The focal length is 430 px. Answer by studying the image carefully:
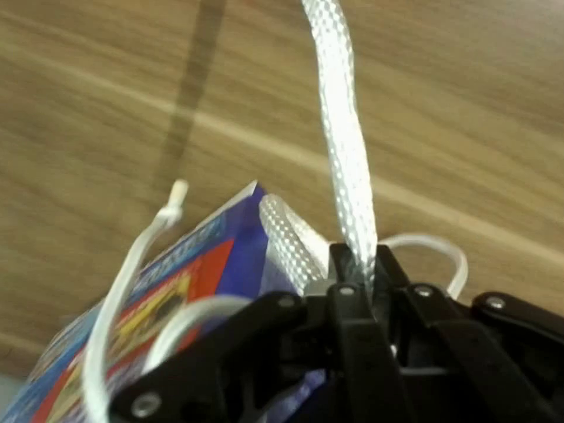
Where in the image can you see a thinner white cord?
(107, 312)

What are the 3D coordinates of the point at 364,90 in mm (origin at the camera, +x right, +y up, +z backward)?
(57, 83, -297)

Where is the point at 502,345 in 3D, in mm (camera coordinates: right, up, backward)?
(58, -35, -114)

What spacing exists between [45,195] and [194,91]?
154 millimetres

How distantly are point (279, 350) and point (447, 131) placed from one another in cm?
24.1

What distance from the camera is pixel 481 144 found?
30.7 cm

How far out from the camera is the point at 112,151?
12.91 inches

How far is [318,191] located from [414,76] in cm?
10.5

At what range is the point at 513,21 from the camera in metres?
0.274

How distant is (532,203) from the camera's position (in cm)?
32.2

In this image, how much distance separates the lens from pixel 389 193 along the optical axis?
0.327 metres

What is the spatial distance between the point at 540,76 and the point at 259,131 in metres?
0.193

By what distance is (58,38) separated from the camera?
0.296 m

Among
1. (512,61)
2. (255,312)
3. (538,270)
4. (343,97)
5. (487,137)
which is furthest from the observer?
(538,270)

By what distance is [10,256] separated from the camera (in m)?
0.374

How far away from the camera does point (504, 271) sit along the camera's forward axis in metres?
0.348

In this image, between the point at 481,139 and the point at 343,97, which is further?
the point at 481,139

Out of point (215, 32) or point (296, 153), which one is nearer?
point (215, 32)
